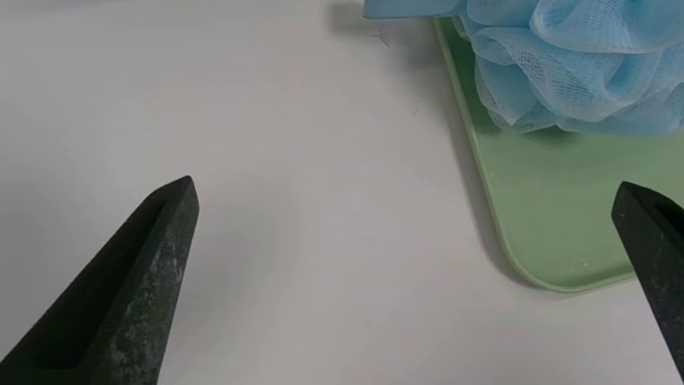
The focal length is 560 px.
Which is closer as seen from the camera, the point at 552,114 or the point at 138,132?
the point at 552,114

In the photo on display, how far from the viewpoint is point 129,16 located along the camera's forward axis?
0.328 meters

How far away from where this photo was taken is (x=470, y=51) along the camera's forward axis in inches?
12.63

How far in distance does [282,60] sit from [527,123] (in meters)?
0.140

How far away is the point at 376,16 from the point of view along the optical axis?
11.41 inches

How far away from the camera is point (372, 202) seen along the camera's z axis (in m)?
0.303

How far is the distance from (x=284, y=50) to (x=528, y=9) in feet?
0.460

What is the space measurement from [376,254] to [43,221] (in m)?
0.177

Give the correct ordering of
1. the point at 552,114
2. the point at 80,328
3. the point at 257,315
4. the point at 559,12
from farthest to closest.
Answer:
the point at 257,315 > the point at 552,114 > the point at 559,12 > the point at 80,328

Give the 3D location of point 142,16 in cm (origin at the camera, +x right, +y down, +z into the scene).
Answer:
(-11.4, -10.1, 32.8)

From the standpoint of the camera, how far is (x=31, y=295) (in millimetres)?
291

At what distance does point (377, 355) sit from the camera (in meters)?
0.284

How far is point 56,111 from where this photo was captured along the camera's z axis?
314 millimetres

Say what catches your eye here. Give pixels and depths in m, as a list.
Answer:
- light blue bath pouf (614, 12): 0.220 m

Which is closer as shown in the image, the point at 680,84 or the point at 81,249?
the point at 680,84

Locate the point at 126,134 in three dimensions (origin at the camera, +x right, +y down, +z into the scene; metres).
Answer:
(-0.118, -0.032, 0.312)

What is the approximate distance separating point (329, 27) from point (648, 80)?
17.3 cm

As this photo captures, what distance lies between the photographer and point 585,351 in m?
0.285
